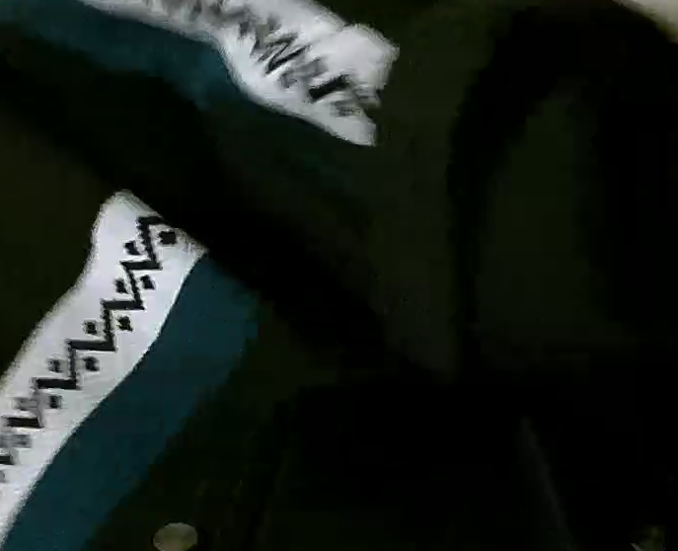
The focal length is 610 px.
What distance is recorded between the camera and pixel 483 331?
0.099 m

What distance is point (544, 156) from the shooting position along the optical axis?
0.300 feet

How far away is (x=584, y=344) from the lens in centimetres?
9.3

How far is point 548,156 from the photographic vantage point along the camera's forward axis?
0.299 feet

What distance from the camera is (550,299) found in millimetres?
94

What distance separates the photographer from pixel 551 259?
93 millimetres

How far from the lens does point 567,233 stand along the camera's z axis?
91 mm
